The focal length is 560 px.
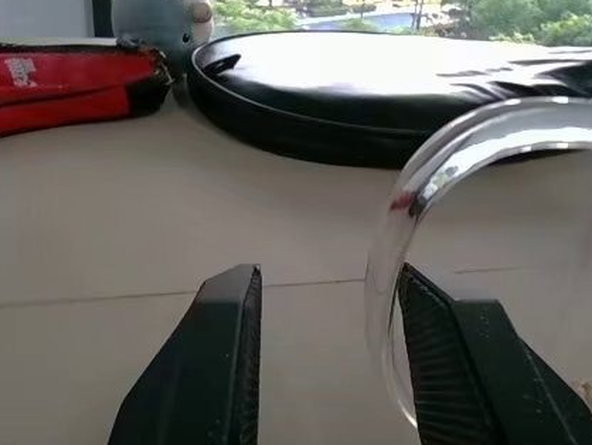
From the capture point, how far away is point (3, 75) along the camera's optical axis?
0.25 m

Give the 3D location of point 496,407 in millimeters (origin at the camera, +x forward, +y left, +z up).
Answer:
(61, -22, -20)

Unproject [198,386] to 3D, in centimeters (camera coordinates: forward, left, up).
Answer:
(6.4, 1.1, -1.9)

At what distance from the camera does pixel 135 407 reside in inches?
2.48

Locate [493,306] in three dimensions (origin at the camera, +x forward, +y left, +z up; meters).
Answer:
(0.077, -0.027, -0.011)

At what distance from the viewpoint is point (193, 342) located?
0.231ft

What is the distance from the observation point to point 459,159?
0.301ft

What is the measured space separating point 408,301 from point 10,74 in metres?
0.24

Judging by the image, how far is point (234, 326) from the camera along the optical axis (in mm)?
74

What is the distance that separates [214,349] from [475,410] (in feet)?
0.10

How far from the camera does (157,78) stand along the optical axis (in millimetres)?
293

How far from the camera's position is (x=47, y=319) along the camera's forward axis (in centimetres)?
14.3

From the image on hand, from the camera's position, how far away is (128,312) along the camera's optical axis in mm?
148

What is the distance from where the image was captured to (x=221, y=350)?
0.07m
